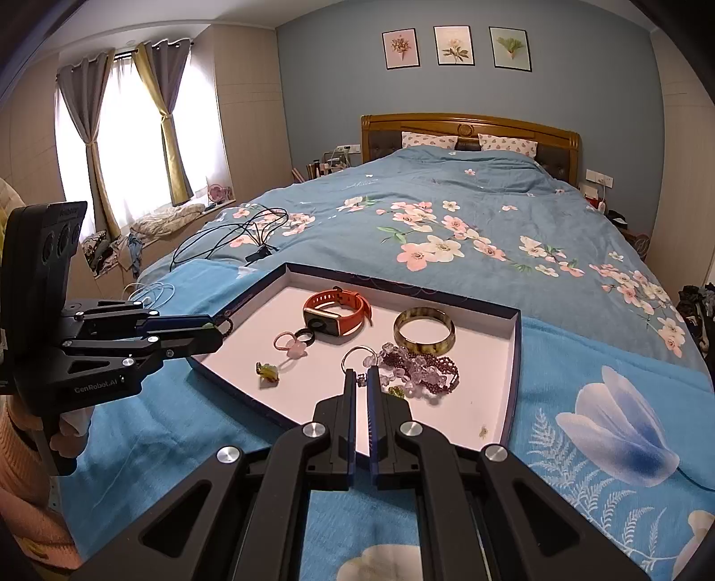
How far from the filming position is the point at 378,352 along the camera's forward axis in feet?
0.849

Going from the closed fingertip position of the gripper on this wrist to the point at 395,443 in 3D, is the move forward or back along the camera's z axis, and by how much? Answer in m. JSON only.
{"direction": "back", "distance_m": 0.058}

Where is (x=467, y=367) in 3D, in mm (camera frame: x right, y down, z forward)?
(98, 53, 232)

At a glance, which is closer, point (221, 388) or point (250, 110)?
point (221, 388)

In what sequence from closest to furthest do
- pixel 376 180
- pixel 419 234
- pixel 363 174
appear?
1. pixel 419 234
2. pixel 376 180
3. pixel 363 174

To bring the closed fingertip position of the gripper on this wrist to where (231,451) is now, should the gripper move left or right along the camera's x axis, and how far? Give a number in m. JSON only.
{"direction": "left", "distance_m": 0.036}

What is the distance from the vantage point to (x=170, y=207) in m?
1.953

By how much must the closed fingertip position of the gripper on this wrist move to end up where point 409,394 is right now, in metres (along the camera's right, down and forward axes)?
(0.040, 0.034, 0.088)

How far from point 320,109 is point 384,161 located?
1.220 m

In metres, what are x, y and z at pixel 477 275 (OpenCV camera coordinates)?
(0.220, -0.063, 0.475)

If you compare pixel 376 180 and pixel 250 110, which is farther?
pixel 250 110

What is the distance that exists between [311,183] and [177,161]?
1599 millimetres

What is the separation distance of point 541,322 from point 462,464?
259 millimetres

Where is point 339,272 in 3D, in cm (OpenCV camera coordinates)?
(-2.4, -4.4, 33.1)

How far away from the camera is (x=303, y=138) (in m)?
2.435

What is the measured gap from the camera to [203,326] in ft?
0.570

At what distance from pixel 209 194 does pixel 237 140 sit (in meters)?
0.593

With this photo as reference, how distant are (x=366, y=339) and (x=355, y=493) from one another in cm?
15.2

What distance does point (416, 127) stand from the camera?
5.923 feet

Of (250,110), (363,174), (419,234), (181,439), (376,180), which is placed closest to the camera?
(181,439)

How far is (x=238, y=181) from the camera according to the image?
2.201 meters

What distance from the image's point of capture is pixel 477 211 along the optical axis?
0.821m

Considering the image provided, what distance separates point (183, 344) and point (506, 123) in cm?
225.2

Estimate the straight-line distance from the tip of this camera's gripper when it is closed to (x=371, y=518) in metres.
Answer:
0.098

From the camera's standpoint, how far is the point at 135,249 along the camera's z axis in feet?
4.969

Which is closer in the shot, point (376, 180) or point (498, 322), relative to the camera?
point (498, 322)

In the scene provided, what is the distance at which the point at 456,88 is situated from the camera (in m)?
1.517
